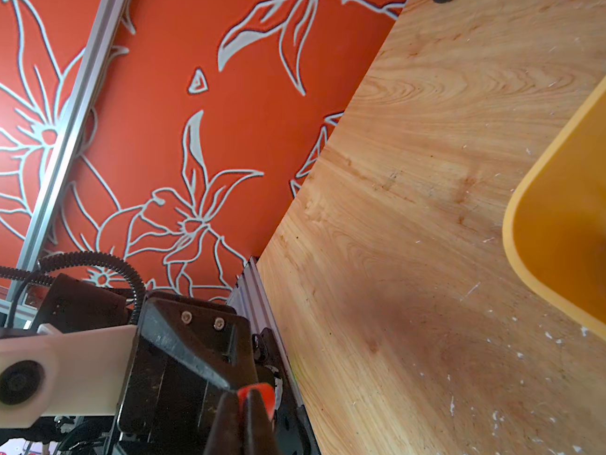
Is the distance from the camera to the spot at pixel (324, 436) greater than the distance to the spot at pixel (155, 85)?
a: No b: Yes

a

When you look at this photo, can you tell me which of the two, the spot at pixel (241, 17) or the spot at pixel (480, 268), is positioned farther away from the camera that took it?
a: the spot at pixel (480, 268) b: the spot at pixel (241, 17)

b

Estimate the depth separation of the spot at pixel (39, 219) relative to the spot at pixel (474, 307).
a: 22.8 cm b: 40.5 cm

a

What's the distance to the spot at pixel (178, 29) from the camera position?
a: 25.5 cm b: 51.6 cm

b

